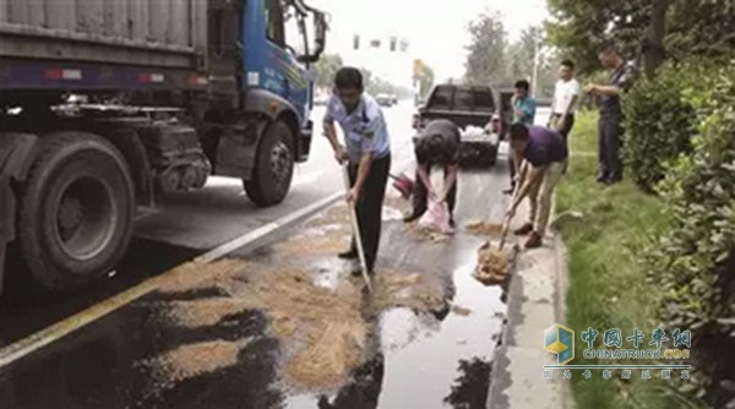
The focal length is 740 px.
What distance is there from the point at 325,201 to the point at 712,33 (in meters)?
8.33

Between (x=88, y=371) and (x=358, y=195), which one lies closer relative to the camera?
(x=88, y=371)

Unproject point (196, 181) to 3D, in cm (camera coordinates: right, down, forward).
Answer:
(-172, -23, 745)

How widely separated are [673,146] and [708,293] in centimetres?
469

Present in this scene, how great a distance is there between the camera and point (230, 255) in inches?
257

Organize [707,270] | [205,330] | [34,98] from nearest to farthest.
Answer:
[707,270]
[205,330]
[34,98]

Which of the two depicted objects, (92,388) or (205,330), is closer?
(92,388)

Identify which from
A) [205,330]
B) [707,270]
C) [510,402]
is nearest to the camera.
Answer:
[707,270]

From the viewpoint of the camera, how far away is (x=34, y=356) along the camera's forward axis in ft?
13.6

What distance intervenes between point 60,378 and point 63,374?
0.20 ft

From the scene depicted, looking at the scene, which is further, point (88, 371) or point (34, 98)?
point (34, 98)

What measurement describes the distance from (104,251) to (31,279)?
662mm

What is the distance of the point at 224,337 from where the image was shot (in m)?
4.55

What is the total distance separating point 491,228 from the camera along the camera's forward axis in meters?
8.07

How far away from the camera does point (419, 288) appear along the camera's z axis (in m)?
5.78

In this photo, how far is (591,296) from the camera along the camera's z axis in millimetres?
4770

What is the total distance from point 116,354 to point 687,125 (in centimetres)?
522

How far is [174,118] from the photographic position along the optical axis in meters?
7.62

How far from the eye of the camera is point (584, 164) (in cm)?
1139

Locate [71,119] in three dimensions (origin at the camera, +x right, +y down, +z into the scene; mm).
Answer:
(-2351, -677, 5883)

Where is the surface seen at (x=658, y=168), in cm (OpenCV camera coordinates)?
(290, -36, 738)

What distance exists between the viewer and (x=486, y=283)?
19.8 feet

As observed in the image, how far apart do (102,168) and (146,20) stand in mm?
1381
